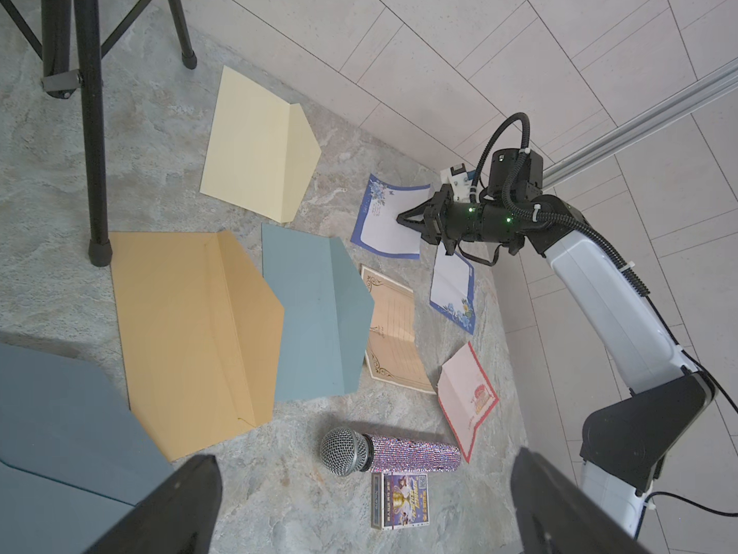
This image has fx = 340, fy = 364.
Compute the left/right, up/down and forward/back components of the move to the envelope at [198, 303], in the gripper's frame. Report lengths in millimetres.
left by 185, down by 113, forward by 259
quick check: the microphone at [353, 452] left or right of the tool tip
left
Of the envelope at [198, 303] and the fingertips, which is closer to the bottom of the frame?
The fingertips.
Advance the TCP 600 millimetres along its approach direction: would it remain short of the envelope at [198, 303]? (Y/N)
N.
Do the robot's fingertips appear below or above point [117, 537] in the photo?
Above.
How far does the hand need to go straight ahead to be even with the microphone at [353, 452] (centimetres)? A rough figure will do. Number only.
20
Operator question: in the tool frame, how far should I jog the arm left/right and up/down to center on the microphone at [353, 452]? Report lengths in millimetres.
left by 16, down by 260
